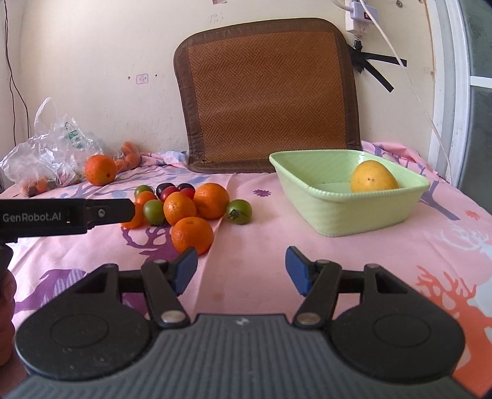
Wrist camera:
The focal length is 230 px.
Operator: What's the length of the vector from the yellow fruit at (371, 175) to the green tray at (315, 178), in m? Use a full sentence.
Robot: The distance from the yellow fruit at (371, 175) to the green tray at (315, 178) is 0.121m.
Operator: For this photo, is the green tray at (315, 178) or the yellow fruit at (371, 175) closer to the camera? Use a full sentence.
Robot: Out of the green tray at (315, 178) and the yellow fruit at (371, 175), closest to the camera is the yellow fruit.
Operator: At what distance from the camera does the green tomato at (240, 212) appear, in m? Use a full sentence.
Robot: Seen from the camera, the green tomato at (240, 212) lies at a depth of 0.237m.
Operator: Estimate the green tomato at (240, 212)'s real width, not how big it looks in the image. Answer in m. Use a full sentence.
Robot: In reality, the green tomato at (240, 212) is 0.027m wide.
